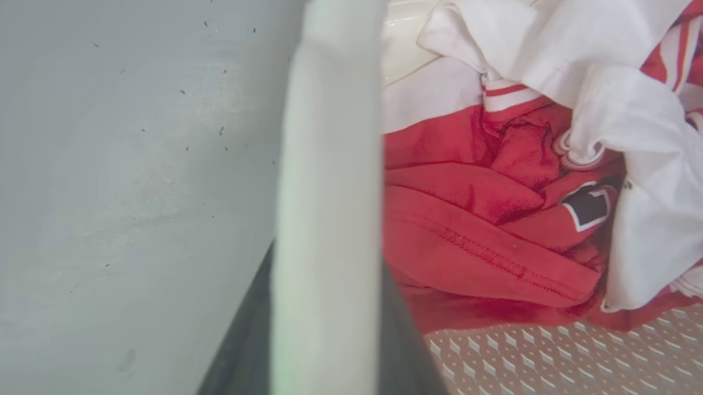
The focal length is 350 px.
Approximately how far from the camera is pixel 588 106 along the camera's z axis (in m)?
0.18

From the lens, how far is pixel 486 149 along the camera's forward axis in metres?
0.22

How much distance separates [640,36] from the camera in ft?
0.61

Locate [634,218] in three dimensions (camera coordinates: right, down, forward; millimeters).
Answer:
(147, 11, 187)

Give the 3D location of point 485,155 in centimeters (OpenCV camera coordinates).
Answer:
(8.0, -2.5, 21.6)

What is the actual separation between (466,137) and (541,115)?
0.151ft

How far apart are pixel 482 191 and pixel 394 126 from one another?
0.205 ft

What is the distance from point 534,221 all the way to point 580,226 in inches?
0.96

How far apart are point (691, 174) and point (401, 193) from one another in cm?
15.0

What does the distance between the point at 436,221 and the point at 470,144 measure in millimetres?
52

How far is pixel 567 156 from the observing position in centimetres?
20.6

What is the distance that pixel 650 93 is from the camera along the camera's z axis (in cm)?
18.1

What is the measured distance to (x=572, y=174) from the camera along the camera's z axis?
20.7cm

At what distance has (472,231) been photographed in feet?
0.65

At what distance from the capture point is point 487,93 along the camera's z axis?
0.21m

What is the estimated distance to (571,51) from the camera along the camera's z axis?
19.3 centimetres

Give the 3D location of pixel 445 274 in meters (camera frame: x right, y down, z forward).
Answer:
(0.052, 0.043, 0.200)

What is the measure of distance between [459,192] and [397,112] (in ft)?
0.19
